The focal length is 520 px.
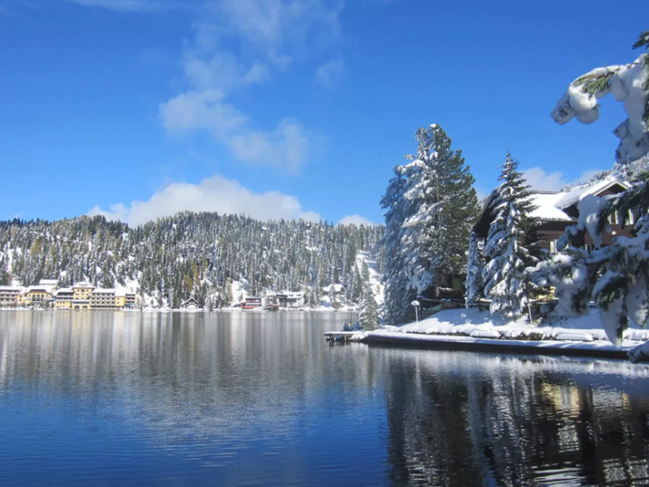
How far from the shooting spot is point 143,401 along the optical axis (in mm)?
21398

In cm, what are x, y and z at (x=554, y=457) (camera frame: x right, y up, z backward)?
(578, -537, -1303)

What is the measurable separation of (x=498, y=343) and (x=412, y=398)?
1732cm

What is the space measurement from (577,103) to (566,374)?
2299cm

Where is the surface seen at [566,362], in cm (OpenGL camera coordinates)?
(1386, -679, -2958)

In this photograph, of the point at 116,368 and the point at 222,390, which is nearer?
the point at 222,390

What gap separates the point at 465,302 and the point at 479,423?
2994cm

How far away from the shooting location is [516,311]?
39.2 meters

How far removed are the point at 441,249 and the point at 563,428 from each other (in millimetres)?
33864

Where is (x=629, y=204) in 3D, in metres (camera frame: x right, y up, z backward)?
(4.17, 0.53, -7.08)

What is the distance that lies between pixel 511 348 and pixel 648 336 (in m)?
8.54

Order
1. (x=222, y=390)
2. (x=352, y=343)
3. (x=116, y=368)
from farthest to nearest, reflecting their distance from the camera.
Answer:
(x=352, y=343), (x=116, y=368), (x=222, y=390)

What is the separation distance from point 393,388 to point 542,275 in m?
18.4

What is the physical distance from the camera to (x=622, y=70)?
5996mm

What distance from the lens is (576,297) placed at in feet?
21.5

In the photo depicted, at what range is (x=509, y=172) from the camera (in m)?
40.9

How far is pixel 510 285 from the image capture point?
3911 centimetres

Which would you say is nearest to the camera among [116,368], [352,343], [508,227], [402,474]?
[402,474]

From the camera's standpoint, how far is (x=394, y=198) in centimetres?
5907

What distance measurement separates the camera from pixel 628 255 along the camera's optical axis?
635 cm

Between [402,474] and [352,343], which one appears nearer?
[402,474]

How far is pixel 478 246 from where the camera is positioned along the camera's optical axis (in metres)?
46.3

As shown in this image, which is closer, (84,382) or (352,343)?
(84,382)
